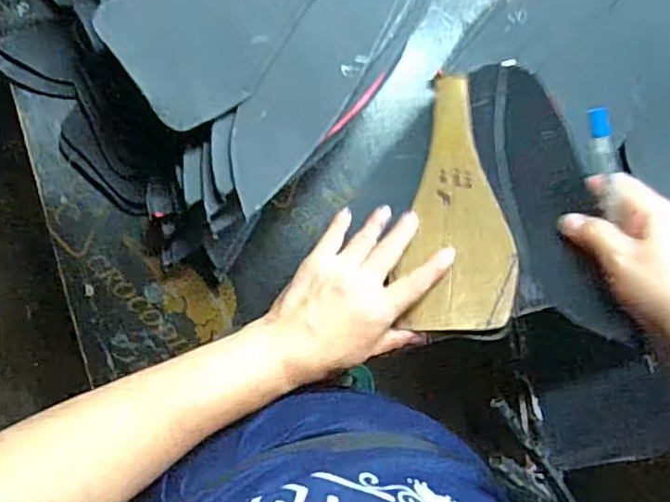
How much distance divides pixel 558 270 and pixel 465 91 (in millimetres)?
169

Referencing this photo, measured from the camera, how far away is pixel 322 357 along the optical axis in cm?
40.9

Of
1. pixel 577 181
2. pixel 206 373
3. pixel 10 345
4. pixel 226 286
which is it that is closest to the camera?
pixel 206 373

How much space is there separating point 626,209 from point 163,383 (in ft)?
1.023

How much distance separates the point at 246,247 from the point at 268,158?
0.106 metres

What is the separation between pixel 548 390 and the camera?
29.11 inches

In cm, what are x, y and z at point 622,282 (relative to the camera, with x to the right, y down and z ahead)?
(17.7, 2.0, 37.5)

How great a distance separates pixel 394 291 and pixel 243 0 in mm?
228

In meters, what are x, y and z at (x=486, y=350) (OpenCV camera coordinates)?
(0.198, 0.131, 0.785)

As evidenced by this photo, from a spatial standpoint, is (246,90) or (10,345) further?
(10,345)

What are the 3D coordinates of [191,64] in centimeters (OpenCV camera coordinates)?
(-9.4, -12.2, 38.8)

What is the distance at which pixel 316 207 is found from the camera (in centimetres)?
50.2

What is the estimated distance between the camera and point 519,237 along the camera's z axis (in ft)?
1.468

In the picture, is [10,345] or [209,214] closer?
[209,214]

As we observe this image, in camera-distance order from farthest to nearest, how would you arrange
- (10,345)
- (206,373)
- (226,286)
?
(10,345)
(226,286)
(206,373)

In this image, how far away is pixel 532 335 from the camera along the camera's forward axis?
2.459 ft

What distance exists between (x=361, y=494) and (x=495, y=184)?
261 millimetres

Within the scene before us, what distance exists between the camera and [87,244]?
0.454 m

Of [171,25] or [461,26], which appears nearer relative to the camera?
[171,25]

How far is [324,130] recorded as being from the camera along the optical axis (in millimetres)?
411

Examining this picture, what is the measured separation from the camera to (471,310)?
438mm

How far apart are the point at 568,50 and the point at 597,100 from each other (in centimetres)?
5.1

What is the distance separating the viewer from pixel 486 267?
44.6cm
